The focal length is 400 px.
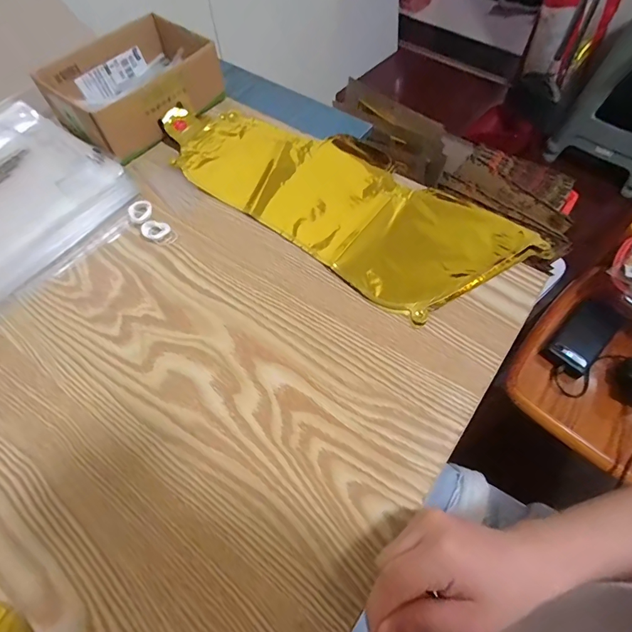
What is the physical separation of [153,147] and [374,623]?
0.536m

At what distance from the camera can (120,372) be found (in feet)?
1.190

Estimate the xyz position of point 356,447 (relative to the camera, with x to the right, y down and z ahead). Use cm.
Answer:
(3.2, 10.5, 32.2)

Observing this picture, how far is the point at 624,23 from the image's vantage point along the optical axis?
4.593ft

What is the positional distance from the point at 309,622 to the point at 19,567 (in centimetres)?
21.1

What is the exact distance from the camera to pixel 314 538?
0.957 feet

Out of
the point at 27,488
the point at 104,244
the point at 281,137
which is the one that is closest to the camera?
the point at 27,488

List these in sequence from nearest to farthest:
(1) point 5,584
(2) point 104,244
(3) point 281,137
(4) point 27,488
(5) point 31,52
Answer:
(1) point 5,584, (4) point 27,488, (2) point 104,244, (3) point 281,137, (5) point 31,52

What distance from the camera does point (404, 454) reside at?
0.319m

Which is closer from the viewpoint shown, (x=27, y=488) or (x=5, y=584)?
(x=5, y=584)

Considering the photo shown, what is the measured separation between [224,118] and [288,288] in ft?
0.889

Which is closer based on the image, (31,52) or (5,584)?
(5,584)

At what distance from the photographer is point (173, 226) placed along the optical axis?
44.8 cm

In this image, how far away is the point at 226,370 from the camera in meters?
0.360

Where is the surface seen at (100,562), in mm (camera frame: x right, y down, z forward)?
(-155, 177, 290)

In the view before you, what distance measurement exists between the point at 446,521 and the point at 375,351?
0.154m

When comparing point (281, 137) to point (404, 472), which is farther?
point (281, 137)

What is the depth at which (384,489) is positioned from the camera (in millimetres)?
306

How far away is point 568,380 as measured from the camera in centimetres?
69.6

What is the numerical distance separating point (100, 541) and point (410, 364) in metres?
0.279

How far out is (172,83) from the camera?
19.43 inches

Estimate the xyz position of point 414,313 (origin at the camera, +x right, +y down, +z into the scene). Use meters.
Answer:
(0.092, -0.002, 0.376)

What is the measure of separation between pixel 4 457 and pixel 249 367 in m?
0.210
